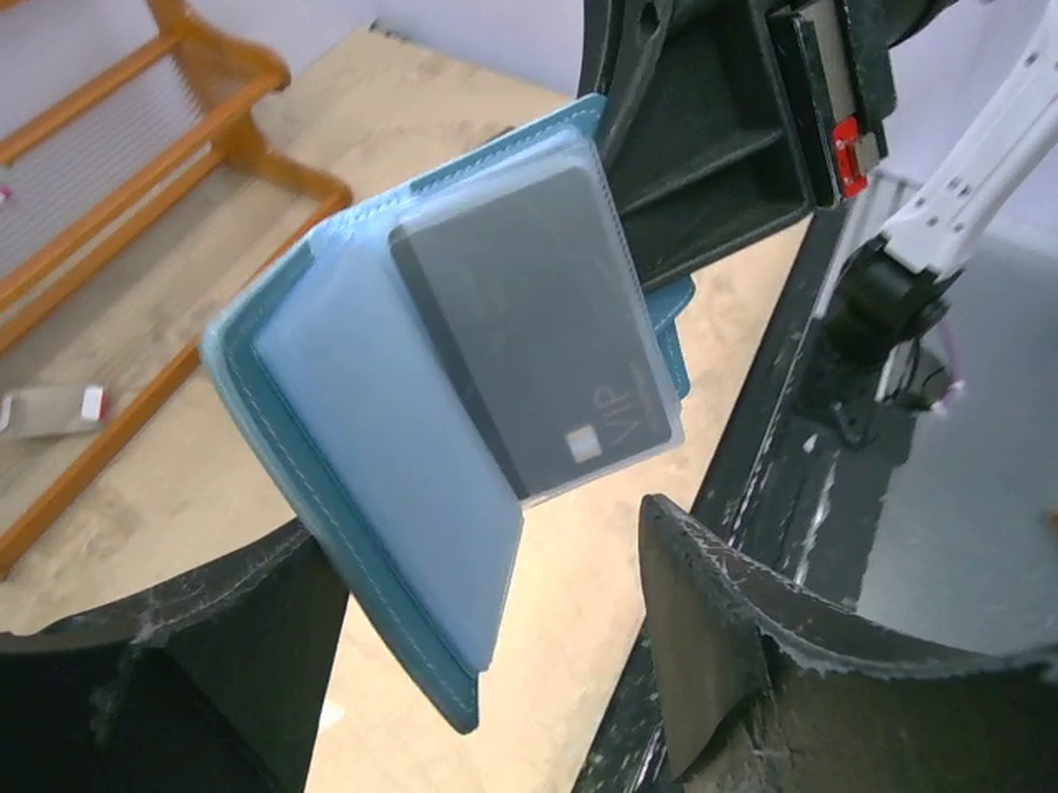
> Does the grey credit card have a width above 100 mm?
A: No
B: Yes
A: No
> Taking the grey credit card as the fixed target, in which direction, right or left, must the card holder @ (324, 367) travel within the frame?
A: left
B: right
B: right
